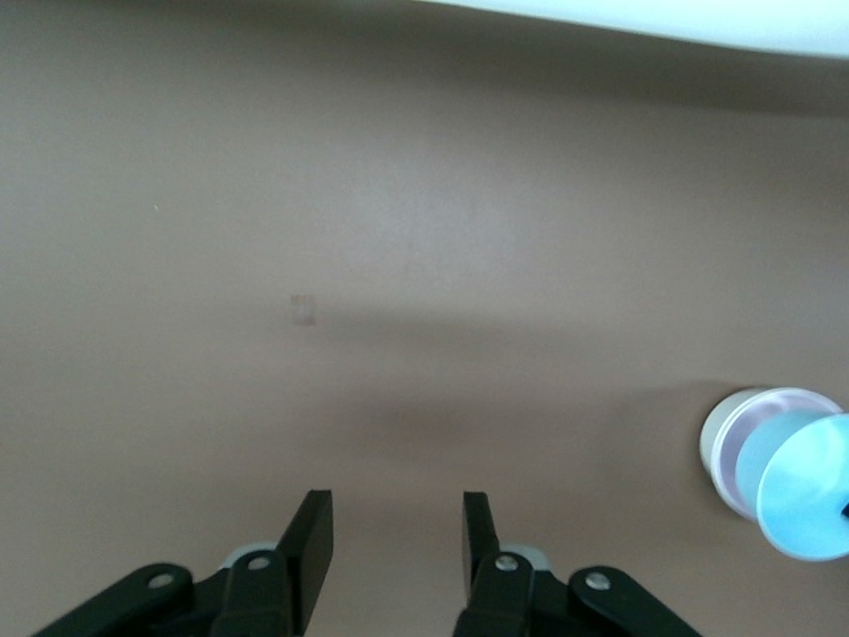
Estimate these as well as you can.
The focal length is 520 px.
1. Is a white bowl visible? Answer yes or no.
yes
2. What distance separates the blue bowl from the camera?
0.387 m
